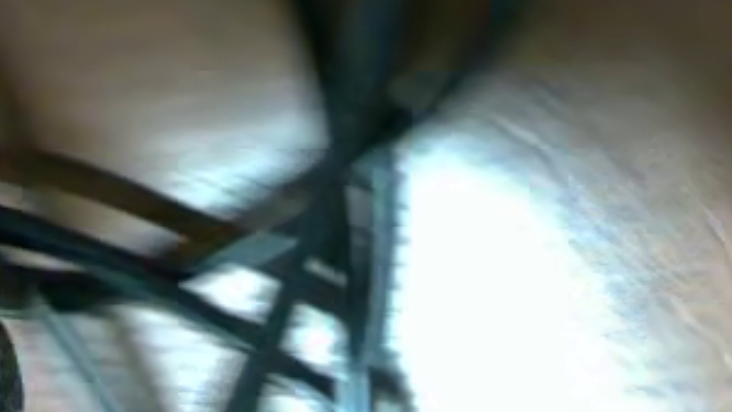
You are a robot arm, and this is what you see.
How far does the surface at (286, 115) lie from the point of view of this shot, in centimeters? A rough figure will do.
about 11 cm

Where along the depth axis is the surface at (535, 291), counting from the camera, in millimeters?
about 118 mm

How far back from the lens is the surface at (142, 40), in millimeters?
about 103 mm

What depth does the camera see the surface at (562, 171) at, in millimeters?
about 109 mm

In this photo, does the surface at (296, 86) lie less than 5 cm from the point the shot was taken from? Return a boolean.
false

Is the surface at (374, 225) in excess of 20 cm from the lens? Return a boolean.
false

